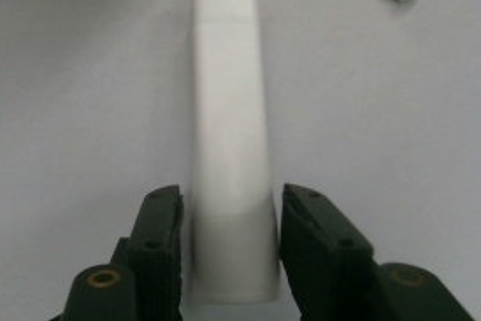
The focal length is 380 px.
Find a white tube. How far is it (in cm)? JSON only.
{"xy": [234, 216], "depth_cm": 9.6}
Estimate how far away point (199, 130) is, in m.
0.103
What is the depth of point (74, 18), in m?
0.126
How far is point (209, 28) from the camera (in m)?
0.107
